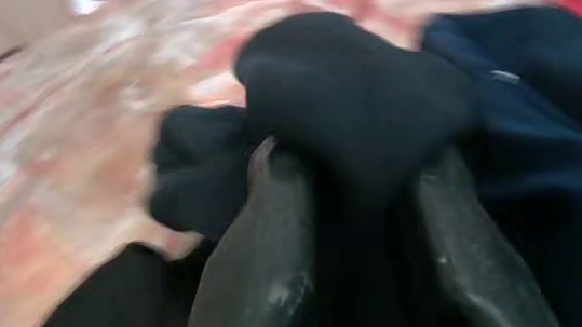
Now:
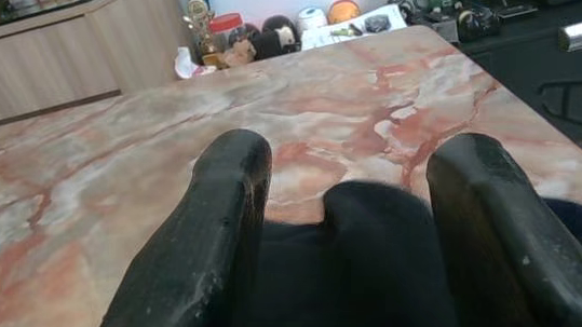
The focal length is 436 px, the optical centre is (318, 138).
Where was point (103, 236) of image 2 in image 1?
[53, 190]
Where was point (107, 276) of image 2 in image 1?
[71, 225]
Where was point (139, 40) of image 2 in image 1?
out of view
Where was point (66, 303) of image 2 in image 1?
[37, 264]
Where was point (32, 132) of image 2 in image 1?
out of view
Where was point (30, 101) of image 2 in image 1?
out of view
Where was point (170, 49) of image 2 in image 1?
out of view
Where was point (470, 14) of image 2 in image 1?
out of view
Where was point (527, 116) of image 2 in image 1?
out of view
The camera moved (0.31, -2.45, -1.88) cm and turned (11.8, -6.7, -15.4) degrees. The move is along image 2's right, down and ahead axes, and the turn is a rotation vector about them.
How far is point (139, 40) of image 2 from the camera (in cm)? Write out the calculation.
Same point in image 1: out of view, so can't triangulate
Depth ≈ 92.5 cm
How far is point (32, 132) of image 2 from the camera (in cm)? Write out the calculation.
Same point in image 1: out of view, so can't triangulate
Depth ≈ 68.8 cm
